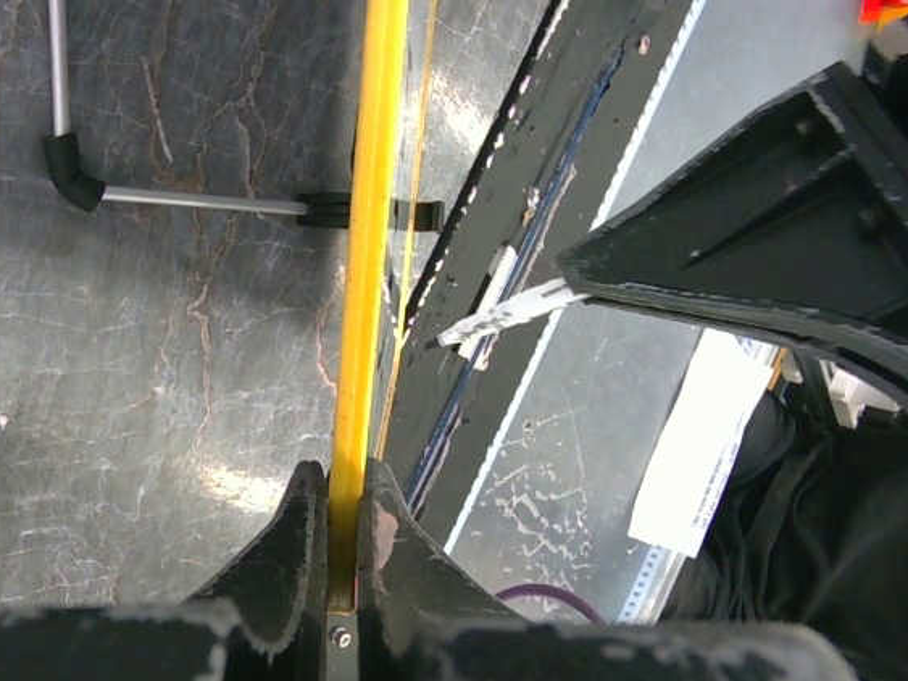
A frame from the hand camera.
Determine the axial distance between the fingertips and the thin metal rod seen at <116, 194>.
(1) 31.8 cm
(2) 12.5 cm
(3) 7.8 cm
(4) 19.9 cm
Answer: 2
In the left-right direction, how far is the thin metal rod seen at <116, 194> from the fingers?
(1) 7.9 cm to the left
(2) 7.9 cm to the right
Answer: 1
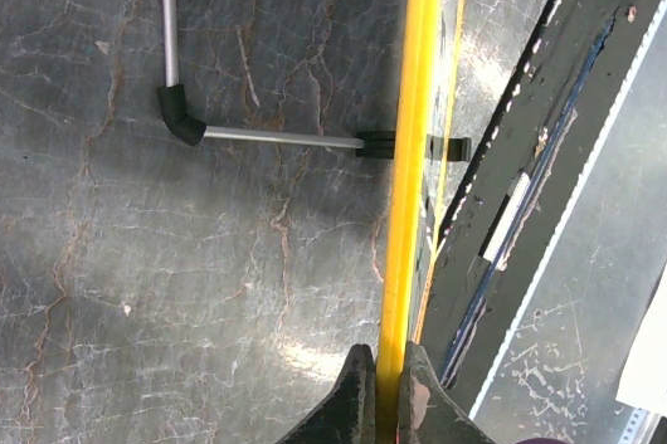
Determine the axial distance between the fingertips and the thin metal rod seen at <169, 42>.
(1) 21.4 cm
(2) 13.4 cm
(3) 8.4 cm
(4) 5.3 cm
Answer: 2
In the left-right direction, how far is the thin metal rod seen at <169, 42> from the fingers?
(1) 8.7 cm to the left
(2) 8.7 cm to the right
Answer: 1
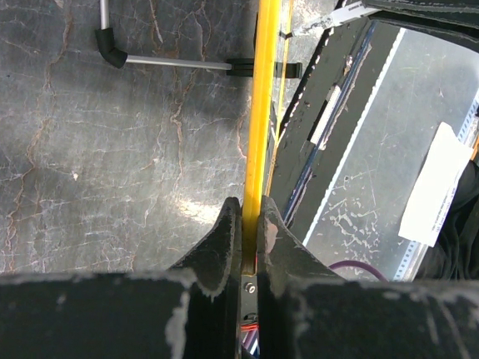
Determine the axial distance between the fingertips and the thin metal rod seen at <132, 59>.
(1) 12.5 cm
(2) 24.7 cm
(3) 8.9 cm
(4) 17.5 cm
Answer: 1
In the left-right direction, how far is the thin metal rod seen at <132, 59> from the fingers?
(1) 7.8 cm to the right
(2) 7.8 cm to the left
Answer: 2
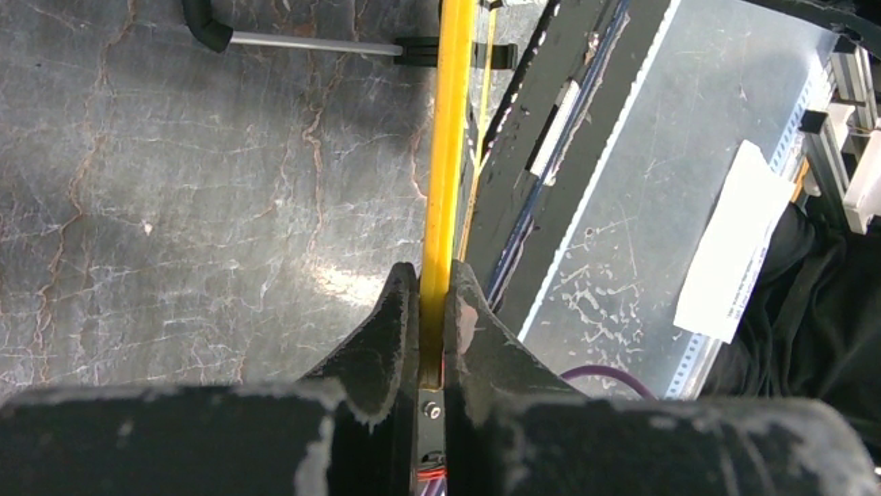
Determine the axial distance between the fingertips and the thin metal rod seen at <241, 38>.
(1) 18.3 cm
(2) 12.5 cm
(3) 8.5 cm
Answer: 2
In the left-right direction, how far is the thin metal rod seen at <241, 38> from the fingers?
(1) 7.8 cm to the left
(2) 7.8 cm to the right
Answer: 1
